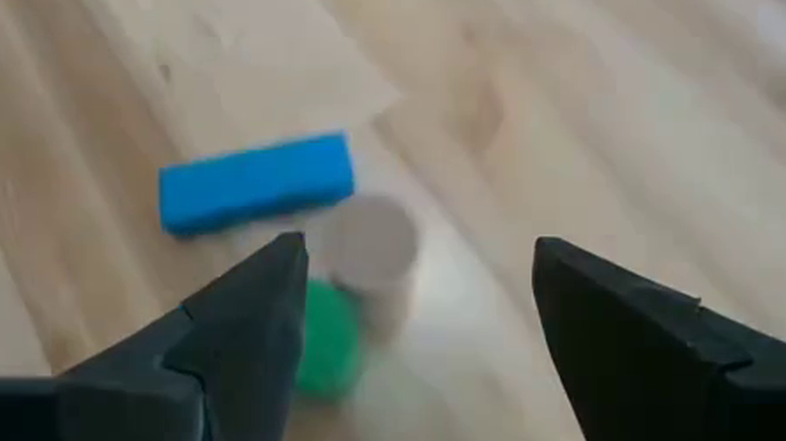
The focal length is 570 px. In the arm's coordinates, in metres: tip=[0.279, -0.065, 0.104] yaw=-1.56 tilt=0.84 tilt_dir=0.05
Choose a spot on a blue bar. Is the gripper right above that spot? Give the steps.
Blue bar: pixel (258, 180)
Where the gripper would land: (411, 354)
Offset right in the image ≈ -0.058 m
Offset up in the image ≈ 0.064 m
Image right, in the arm's axes = (cos(yaw), sin(yaw)) = (cos(-1.56), sin(-1.56)) = (0.011, -1.000)
Image up, in the arm's axes = (-sin(yaw), cos(yaw)) = (1.000, 0.011)
Move = offset right × image right + offset up × image up = -0.058 × (0.011, -1.000) + 0.064 × (1.000, 0.011) = (0.063, 0.059) m
Goal = tip + move = (0.279, -0.065) + (0.063, 0.059) = (0.342, -0.006) m
Length of the move = √(0.063² + 0.059²) = 0.086 m
Lined up (within 0.02 m)? 0.086 ≥ 0.02, so no
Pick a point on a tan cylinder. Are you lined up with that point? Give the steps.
Tan cylinder: pixel (371, 249)
Where the gripper would land: (411, 354)
Offset right in the image ≈ -0.012 m
Offset up in the image ≈ 0.020 m
Image right, in the arm's axes = (cos(yaw), sin(yaw)) = (cos(-1.56), sin(-1.56)) = (0.011, -1.000)
Image up, in the arm's axes = (-sin(yaw), cos(yaw)) = (1.000, 0.011)
Move = offset right × image right + offset up × image up = -0.012 × (0.011, -1.000) + 0.020 × (1.000, 0.011) = (0.020, 0.012) m
Goal = tip + move = (0.279, -0.065) + (0.020, 0.012) = (0.299, -0.053) m
Length of the move = √(0.020² + 0.012²) = 0.023 m
Lined up (within 0.02 m)? 0.023 ≥ 0.02, so no
